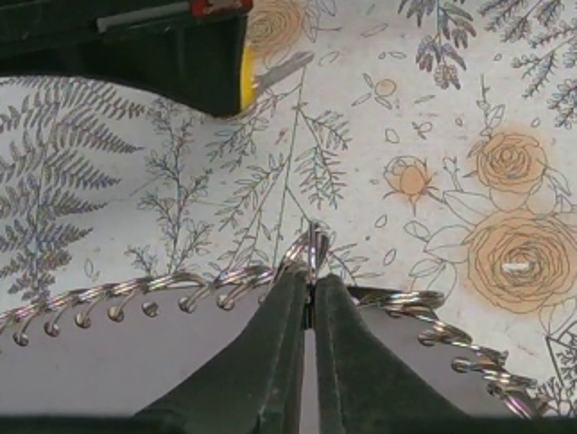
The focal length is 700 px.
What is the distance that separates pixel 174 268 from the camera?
0.926ft

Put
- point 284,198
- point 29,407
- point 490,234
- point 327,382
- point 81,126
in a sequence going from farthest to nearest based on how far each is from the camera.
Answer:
point 81,126 → point 284,198 → point 490,234 → point 29,407 → point 327,382

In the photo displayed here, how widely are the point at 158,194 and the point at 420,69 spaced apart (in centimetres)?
12.4

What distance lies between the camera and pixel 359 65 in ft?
1.001

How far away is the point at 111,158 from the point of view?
0.321 metres

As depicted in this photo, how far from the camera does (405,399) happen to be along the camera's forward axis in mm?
83

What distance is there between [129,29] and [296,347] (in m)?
0.142

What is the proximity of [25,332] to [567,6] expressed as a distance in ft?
0.801

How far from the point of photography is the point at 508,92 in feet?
0.902

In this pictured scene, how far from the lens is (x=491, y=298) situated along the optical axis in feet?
0.775

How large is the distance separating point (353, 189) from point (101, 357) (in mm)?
125

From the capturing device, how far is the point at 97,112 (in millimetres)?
339

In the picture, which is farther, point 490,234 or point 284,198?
point 284,198

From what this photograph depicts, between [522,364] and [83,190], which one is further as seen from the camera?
[83,190]

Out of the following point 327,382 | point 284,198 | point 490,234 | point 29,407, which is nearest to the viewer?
point 327,382

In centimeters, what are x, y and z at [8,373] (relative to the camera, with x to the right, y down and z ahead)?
(-7.6, 4.3, 19.5)

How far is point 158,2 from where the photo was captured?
0.208 m

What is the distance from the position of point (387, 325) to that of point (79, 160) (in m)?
0.216

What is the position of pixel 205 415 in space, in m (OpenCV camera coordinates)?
(-0.009, 0.022, 0.077)

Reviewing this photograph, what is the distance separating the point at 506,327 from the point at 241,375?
16.0 cm

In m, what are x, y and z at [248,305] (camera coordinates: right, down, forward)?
(-0.009, 0.021, 0.169)

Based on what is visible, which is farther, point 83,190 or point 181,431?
point 83,190

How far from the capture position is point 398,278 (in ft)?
0.822
